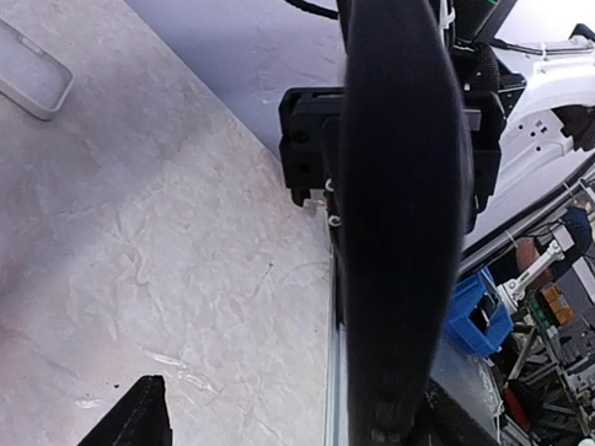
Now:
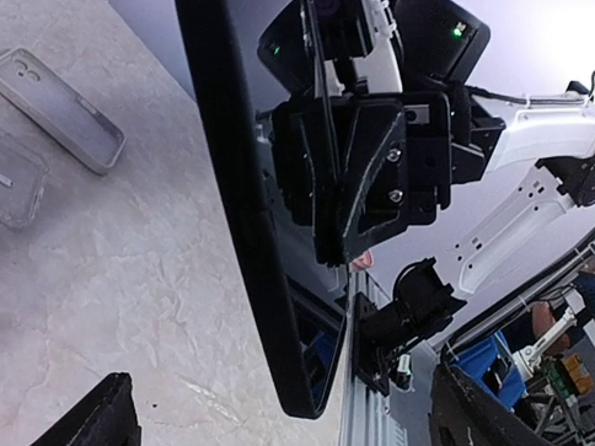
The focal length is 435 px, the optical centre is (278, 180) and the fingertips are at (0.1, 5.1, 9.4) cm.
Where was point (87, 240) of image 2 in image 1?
[30, 198]
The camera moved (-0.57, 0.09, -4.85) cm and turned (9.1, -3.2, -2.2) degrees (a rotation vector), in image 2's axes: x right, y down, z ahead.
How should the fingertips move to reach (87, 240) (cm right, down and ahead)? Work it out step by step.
Same point in image 1: (30, 198)
Lens distortion: too large to triangulate
Estimated depth ≈ 30.9 cm
Right of the camera ≈ -14.5 cm
Down from the camera ≈ 4.6 cm
From the fingertips = (right, down, depth) - fingertips = (-14.5, 4.6, 30.9) - (0.1, 5.1, 9.4) = (-14.6, -0.5, 21.5) cm
Between the fingers? no
